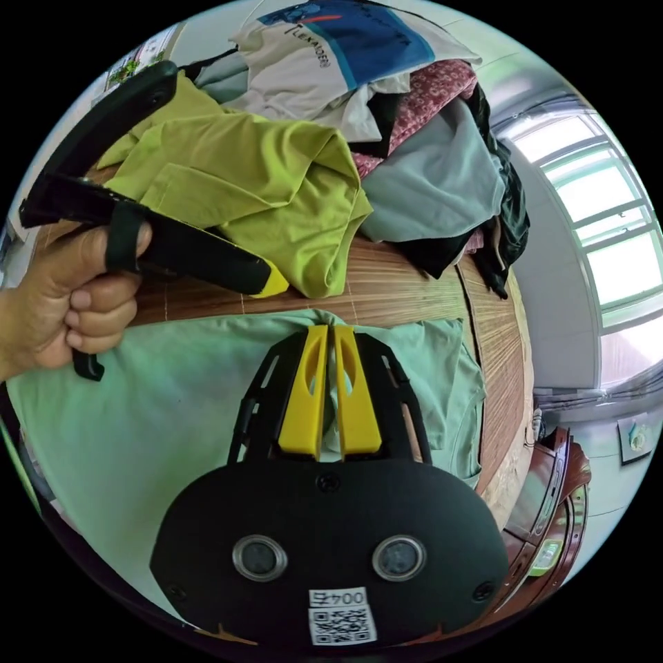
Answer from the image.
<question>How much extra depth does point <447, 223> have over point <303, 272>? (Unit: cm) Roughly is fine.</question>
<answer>6 cm</answer>
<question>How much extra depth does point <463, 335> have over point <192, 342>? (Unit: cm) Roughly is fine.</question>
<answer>25 cm</answer>
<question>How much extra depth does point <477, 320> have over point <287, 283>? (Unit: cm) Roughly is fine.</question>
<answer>26 cm</answer>
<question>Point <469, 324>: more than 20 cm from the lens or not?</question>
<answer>yes</answer>
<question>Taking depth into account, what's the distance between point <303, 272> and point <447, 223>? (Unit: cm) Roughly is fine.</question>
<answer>31 cm</answer>
